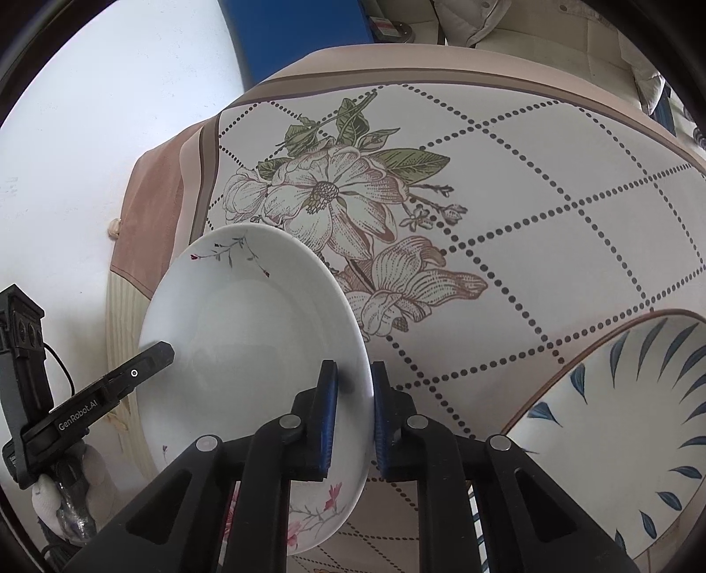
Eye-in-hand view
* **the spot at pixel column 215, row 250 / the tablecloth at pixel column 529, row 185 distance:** 18.5 centimeters
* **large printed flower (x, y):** column 331, row 198
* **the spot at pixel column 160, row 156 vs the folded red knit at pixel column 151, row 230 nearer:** can't see any folded red knit
